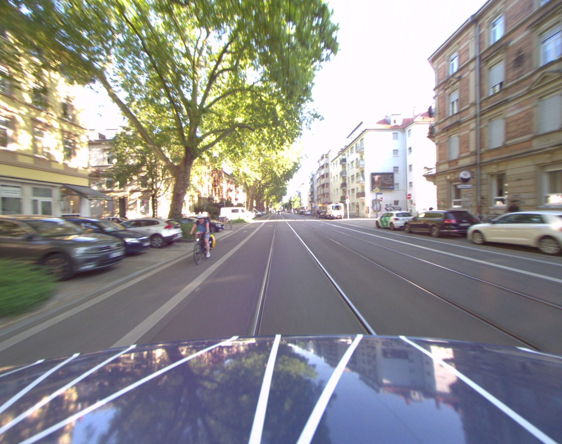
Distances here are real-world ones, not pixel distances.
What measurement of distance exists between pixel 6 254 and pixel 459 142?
25951mm

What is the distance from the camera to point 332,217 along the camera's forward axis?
37.7 meters

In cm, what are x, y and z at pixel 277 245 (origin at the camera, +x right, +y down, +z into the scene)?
(-18, 111, 1181)

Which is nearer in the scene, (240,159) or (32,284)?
(32,284)

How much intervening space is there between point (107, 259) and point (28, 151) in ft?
56.1

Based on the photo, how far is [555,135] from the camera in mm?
12698

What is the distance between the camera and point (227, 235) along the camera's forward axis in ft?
62.2

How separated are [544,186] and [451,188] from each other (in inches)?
273

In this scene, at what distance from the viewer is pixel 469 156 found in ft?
59.4

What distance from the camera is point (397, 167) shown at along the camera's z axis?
38.8m

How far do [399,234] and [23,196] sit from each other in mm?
25747

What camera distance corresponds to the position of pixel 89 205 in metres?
21.8

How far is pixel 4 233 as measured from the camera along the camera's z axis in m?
5.98

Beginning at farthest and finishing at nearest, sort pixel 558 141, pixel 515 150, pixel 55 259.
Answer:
pixel 515 150
pixel 558 141
pixel 55 259

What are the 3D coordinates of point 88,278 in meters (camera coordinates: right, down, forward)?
(-5.40, 1.59, 6.81)

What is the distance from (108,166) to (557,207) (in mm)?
46153

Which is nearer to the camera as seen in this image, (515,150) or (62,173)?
(515,150)

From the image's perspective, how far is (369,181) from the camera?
38.7 meters

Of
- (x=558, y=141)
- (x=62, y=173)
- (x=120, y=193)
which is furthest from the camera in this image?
(x=120, y=193)

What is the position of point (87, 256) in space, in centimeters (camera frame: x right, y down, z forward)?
(-497, 89, 619)

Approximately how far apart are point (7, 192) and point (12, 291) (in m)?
16.9

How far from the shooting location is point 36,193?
17122 mm

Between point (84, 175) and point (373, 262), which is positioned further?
point (84, 175)
